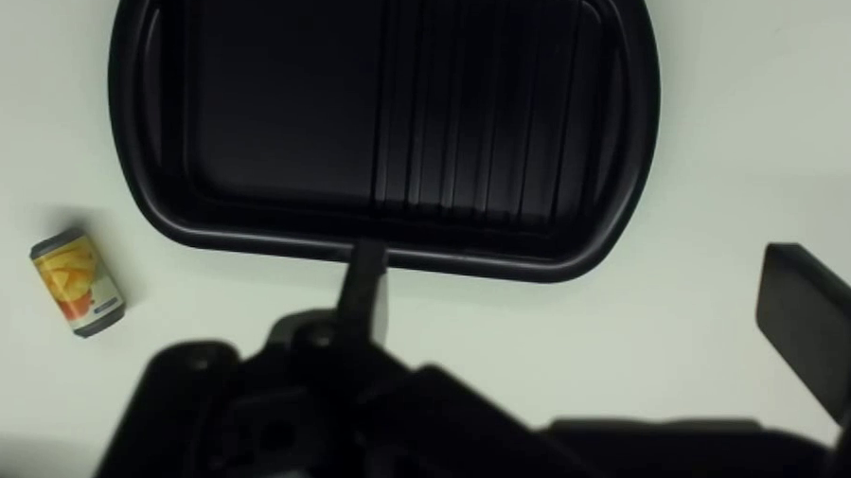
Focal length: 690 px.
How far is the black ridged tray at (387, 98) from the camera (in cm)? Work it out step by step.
Real size ≈ 25.4 cm
Edges: (106, 82), (657, 126)
Apparent size = √((657 - 106)² + (126 - 82)²) = 553 px
Distance = focal length × real size / apparent size = 690 × 25.4 / 553 = 31.7 cm
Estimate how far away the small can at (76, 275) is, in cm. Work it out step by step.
Real size ≈ 5.5 cm
Edges: (54, 235), (106, 328)
Apparent size = √((106 - 54)² + (328 - 235)²) = 107 px
Distance = focal length × real size / apparent size = 690 × 5.5 / 107 = 35.5 cm
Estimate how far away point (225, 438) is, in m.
0.10
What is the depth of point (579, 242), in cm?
32.9
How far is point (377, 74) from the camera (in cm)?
33.6
